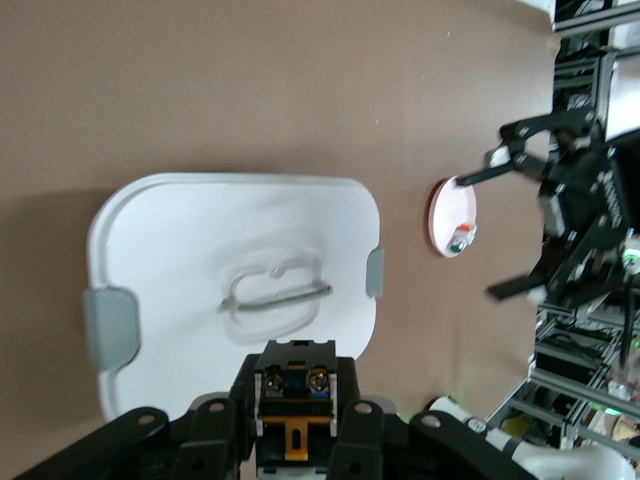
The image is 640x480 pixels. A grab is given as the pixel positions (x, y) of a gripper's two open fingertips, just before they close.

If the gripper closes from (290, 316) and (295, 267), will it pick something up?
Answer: Yes

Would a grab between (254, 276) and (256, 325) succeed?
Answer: Yes

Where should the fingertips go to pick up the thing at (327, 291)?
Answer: [[279, 282], [280, 309]]

